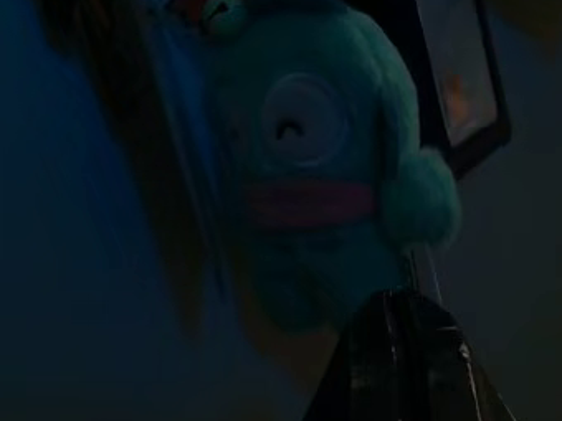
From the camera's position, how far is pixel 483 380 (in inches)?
3.27

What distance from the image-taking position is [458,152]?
0.686 feet

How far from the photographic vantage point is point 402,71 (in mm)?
173

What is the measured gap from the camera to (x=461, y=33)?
214 millimetres

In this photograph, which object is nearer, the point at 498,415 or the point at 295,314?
the point at 498,415

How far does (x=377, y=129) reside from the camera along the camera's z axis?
0.170m

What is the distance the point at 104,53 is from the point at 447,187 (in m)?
0.096

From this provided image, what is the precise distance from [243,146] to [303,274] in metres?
0.039

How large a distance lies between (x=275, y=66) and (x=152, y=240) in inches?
2.62

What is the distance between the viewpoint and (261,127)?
17.9 centimetres

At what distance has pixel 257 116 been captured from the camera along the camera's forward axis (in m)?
0.179

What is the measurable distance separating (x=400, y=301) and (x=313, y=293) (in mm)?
90

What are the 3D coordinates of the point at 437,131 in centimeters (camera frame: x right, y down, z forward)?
(4.8, -2.4, 20.0)

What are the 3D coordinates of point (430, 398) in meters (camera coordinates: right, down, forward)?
(0.018, 0.023, 0.079)

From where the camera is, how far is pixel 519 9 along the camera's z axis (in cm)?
24.7

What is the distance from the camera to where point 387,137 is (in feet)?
0.558

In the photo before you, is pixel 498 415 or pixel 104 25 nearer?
pixel 498 415

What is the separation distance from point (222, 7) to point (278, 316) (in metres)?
0.090

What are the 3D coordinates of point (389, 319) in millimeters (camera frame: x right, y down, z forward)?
(16, 16, 94)

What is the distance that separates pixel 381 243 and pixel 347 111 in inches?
1.40
